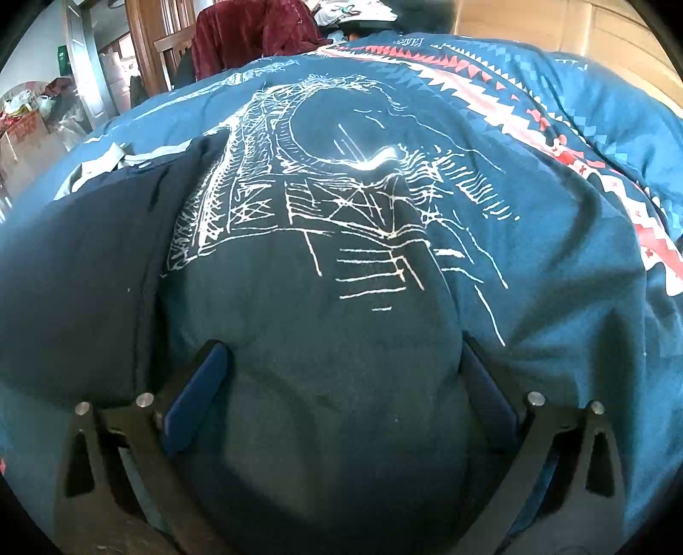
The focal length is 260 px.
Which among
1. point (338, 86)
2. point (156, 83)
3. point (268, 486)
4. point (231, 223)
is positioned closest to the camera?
point (268, 486)

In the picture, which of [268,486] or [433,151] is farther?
[433,151]

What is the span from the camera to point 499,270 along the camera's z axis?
0.340ft

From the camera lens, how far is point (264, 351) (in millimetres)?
93

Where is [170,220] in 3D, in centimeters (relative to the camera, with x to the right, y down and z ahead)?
(-10.1, -3.1, 13.4)

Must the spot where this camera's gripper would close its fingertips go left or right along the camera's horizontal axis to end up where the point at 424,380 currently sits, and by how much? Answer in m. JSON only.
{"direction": "right", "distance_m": 0.030}

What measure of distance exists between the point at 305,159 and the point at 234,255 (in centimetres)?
8.5

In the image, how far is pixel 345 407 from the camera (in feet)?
0.262

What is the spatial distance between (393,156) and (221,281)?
119mm

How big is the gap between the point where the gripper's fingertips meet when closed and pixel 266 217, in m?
0.077

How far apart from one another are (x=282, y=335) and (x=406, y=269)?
5.6 cm

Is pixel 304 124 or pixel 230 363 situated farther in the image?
pixel 304 124

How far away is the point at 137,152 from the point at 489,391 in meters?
0.463

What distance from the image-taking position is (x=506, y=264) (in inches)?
4.05

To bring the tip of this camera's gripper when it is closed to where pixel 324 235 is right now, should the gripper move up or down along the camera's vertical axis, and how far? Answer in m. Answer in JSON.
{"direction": "up", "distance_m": 0.053}

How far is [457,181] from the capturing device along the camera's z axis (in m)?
0.128

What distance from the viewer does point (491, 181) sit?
0.124 metres

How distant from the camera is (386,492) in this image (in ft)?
0.204

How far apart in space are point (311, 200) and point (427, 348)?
0.307 ft

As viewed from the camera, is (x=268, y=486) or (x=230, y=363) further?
(x=230, y=363)

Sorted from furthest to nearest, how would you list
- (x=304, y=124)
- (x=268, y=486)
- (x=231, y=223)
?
(x=304, y=124)
(x=231, y=223)
(x=268, y=486)

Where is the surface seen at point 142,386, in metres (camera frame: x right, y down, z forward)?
(-0.082, 0.049, 0.079)

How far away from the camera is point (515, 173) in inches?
4.96

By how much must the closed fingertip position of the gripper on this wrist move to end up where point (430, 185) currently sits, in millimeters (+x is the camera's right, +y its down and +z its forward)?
(49, -83, 1)

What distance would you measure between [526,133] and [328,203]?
24.7cm

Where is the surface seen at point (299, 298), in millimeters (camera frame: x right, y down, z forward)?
(-15, 11, 102)

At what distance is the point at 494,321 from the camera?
0.094 meters
